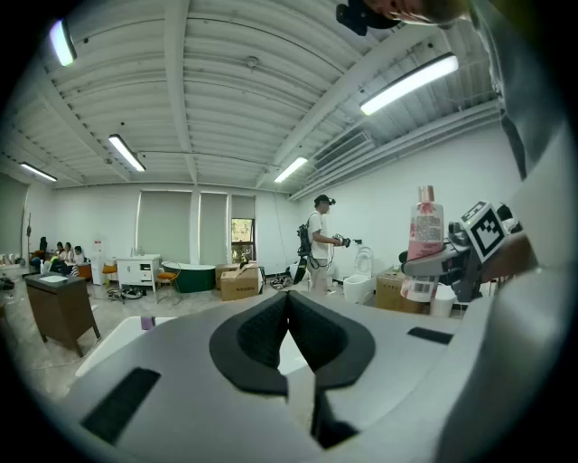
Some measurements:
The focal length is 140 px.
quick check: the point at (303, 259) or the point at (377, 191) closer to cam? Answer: point at (303, 259)
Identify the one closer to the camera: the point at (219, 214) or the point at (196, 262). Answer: point at (196, 262)
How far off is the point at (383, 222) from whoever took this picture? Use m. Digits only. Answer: 2.23
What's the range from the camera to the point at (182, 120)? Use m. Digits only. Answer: 1.25
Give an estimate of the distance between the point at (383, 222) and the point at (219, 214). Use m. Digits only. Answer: 4.02
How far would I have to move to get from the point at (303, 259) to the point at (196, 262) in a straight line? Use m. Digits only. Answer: 3.03
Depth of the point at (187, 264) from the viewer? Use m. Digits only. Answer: 2.95
